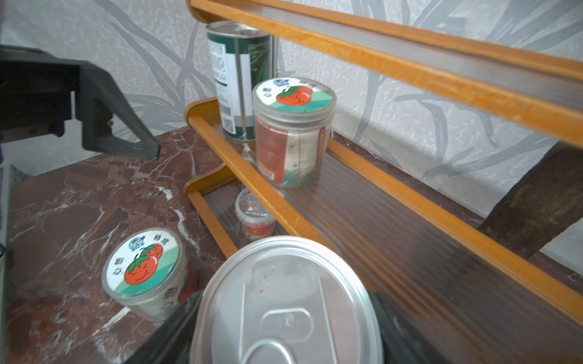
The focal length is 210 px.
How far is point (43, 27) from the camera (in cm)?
39.3
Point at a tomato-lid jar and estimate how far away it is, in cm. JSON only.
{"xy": [146, 278], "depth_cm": 22.8}
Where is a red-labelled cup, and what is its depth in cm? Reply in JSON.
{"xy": [258, 221], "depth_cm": 29.1}
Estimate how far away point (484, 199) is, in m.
0.438
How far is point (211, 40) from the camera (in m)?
0.223
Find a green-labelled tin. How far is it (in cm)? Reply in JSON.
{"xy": [240, 46], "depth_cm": 21.8}
